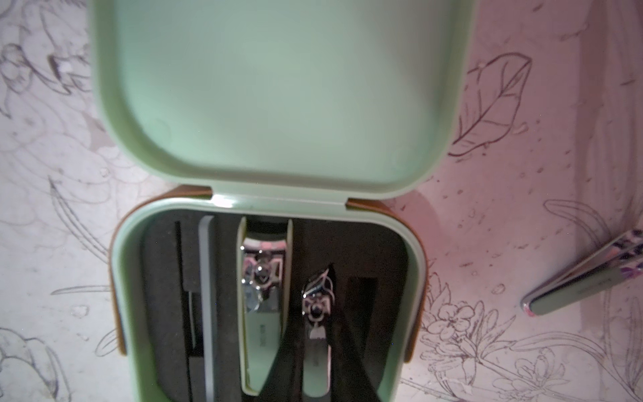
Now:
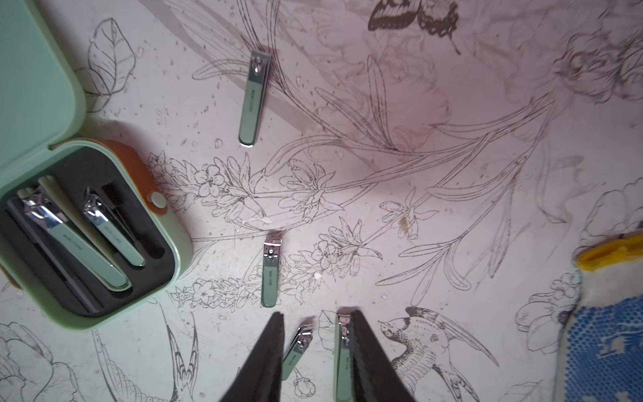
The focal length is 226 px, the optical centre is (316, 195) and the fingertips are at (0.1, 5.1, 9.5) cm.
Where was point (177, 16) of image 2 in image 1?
[597, 124]
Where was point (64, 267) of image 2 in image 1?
[213, 341]
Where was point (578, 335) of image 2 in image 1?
out of view
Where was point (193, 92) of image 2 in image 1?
[528, 219]
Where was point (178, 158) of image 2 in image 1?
[442, 277]
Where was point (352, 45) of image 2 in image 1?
out of view
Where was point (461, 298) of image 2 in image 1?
out of view
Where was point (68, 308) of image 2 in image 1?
[164, 386]
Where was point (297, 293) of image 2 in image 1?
out of view
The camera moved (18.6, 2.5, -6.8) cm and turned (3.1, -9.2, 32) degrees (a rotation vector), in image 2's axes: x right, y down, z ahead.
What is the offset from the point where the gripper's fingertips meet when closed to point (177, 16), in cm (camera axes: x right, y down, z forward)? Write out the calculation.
Same point in image 1: (597, 124)
Lens distortion: small
Without the rotation = (597, 124) rotated by (-3.1, 9.2, -32) degrees = (594, -51)
Parallax in x = 594 - 177 = 417 px
Pixels from centre = 594 - 316 = 278 px
Depth = (focal length · move right - pixels from centre · move ahead) / parallax = (226 · 18.6 - 278 · (-6.8)) / 417 = (4203.6 - (-1890.4)) / 417 = 6094 / 417 = 14.6 cm
Right of the camera ≈ -9.0 cm
Down from the camera ≈ -10.8 cm
From the fingertips = (right, down, depth) - fingertips = (-9.0, -10.8, 14.6) - (0.1, 5.1, 9.5) = (-9.1, -15.9, 5.1) cm
If I closed now, would that point be between the fingertips? no
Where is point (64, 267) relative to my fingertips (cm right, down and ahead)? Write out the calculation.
Same point in image 1: (213, 341)
Lens distortion: small
Without the rotation = (213, 341) rotated by (-3.1, 9.2, -32) degrees = (344, 377)
Parallax in x = 344 - 64 = 280 px
Pixels from centre = 344 - 316 = 28 px
Depth = (focal length · move right - pixels from centre · move ahead) / parallax = (226 · 18.6 - 28 · (-6.8)) / 280 = (4203.6 - (-190.4)) / 280 = 4394 / 280 = 15.7 cm
Right of the camera ≈ -17.6 cm
Down from the camera ≈ 4.7 cm
From the fingertips = (right, down, depth) - fingertips = (-17.6, 4.7, 15.7) - (0.1, 5.1, 9.5) = (-17.7, -0.4, 6.2) cm
If I closed now, would that point be between the fingertips? no
